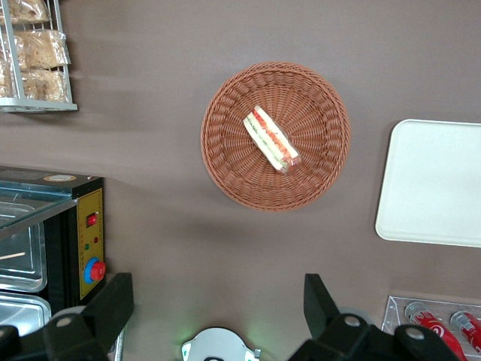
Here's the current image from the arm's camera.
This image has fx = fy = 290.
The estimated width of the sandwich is 50 millimetres.
